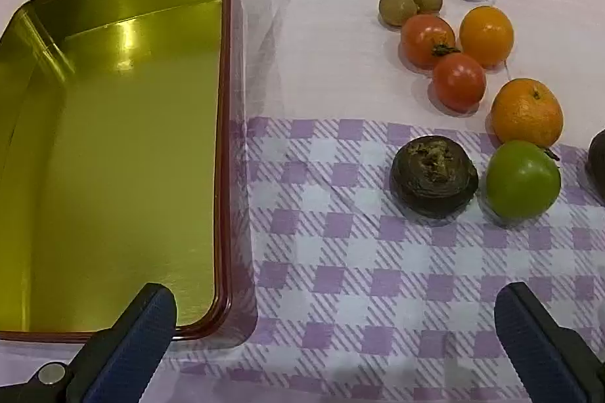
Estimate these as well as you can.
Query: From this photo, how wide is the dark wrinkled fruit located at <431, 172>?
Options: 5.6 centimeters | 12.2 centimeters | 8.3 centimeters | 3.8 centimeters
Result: 3.8 centimeters
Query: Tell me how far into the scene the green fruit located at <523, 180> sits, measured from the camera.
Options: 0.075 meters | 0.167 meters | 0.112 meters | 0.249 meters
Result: 0.167 meters
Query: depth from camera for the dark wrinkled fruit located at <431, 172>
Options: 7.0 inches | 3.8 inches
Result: 7.0 inches
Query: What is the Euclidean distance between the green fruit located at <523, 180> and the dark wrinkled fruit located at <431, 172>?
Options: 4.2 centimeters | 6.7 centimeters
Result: 4.2 centimeters
